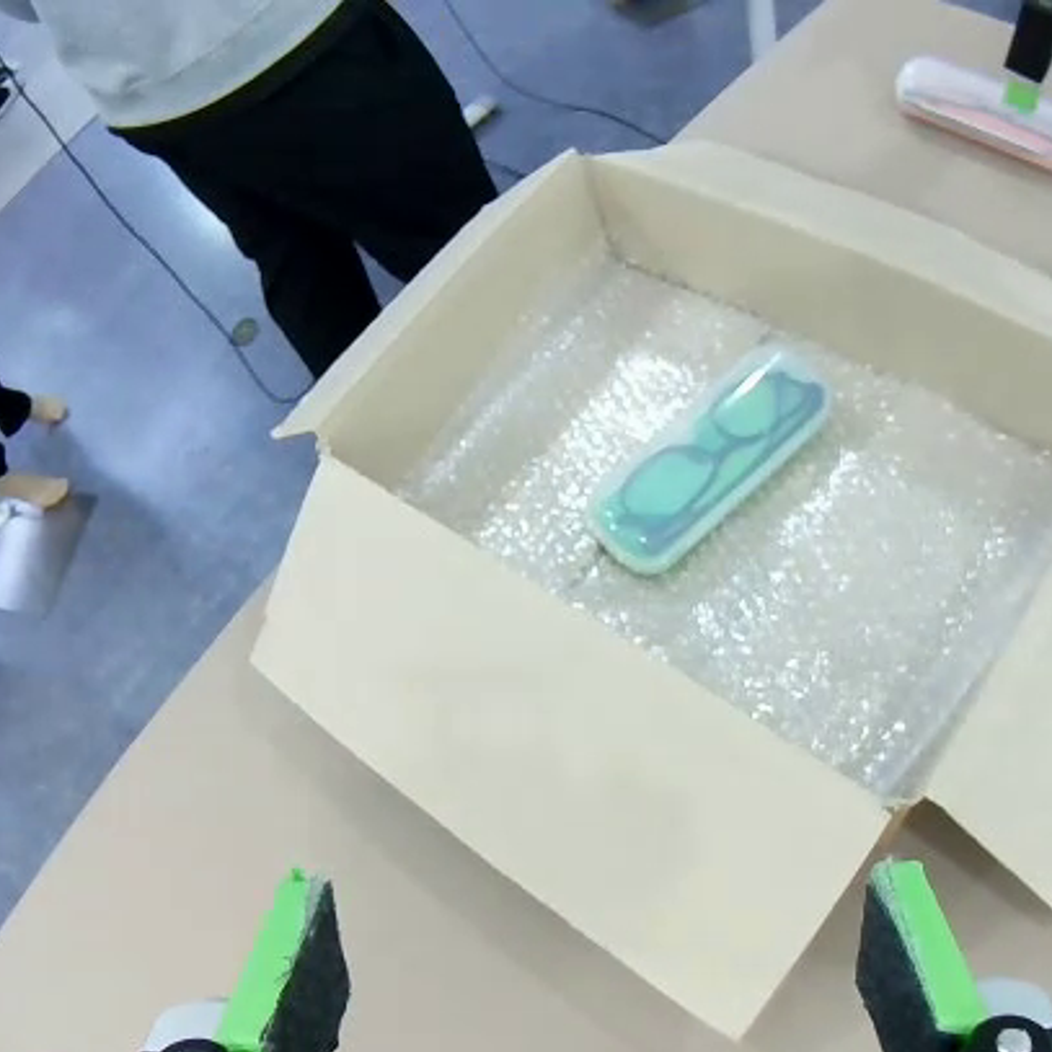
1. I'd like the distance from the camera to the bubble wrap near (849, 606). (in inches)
Its depth is about 19.2in.
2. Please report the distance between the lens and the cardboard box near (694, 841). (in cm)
The camera is 39.4cm from the cardboard box near (694, 841).
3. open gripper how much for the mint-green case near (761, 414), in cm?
Approximately 5.7cm.
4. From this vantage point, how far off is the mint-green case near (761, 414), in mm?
521mm or so.
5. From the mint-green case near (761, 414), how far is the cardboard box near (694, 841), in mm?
Around 256mm.
